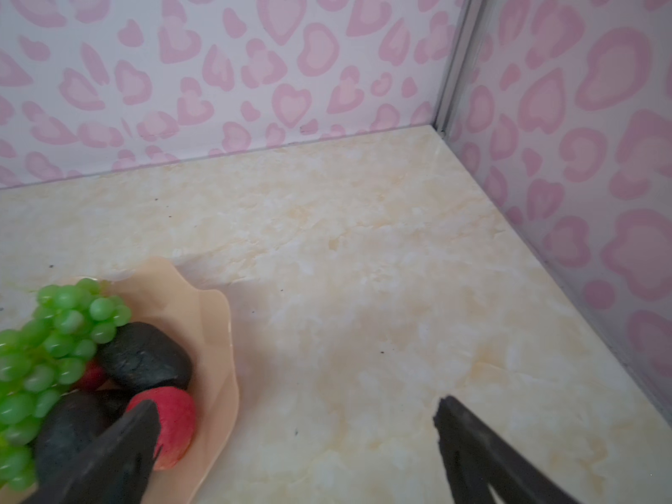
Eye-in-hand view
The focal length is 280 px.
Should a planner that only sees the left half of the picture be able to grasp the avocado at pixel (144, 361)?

Yes.

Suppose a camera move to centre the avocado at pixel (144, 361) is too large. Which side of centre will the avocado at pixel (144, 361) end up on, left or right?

Right.

